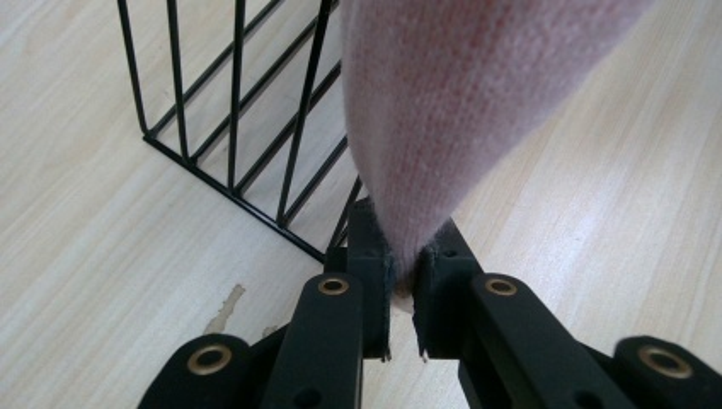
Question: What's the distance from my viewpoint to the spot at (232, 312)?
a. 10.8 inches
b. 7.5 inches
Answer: b.

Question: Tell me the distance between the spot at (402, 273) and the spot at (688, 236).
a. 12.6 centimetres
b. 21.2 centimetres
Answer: b.

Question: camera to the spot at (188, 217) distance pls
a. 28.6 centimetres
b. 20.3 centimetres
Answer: b.

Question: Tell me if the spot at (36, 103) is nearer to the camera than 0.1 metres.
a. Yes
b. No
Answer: b.

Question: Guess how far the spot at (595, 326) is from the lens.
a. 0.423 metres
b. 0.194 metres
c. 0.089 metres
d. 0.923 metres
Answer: b.

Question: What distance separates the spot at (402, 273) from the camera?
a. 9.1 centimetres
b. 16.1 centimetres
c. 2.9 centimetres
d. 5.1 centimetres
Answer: a.

